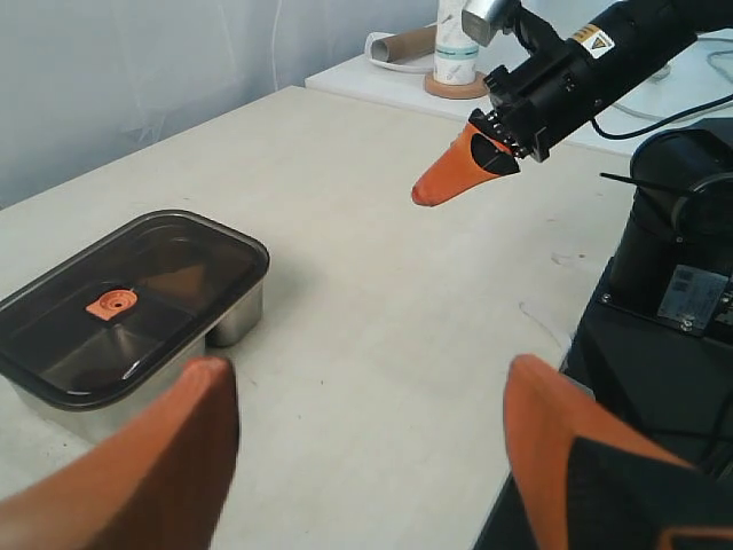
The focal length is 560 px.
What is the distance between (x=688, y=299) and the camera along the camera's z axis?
533 mm

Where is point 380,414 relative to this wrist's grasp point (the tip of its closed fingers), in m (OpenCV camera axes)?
(0.012, 0.108, 0.359)

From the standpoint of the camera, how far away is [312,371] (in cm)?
51.8

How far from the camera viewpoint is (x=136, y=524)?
0.072m

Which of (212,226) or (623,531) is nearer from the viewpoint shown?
(623,531)

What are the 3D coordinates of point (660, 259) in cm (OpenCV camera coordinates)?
(27.5, 1.0, 53.0)

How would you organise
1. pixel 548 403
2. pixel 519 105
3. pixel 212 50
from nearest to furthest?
pixel 548 403 < pixel 519 105 < pixel 212 50

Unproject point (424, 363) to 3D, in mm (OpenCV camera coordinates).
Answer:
(55, 107, 527)

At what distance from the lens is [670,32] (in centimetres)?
40.7

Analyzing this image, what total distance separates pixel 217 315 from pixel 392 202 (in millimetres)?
367

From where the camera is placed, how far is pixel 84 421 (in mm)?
417

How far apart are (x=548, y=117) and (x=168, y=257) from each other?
0.363 meters

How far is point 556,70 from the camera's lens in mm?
423

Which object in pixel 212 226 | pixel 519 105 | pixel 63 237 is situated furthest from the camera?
pixel 63 237

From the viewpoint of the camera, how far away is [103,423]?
42.9 cm

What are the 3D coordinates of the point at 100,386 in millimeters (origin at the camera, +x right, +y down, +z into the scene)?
(-193, 100, 413)

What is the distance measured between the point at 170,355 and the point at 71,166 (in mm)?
575

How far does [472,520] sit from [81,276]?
387 millimetres

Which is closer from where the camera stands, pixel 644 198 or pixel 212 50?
pixel 644 198

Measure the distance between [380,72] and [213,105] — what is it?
1.255ft

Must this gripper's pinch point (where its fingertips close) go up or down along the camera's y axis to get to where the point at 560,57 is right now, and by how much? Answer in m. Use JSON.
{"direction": "up", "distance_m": 0.173}

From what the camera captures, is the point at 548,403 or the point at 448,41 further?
the point at 448,41

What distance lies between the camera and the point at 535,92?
42.4cm

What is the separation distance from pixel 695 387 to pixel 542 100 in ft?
0.934

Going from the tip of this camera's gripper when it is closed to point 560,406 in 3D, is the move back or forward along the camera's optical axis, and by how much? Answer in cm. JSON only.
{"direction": "back", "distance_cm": 2.7}

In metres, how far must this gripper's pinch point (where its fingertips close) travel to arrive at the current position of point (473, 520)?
0.333

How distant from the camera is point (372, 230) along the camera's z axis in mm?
721
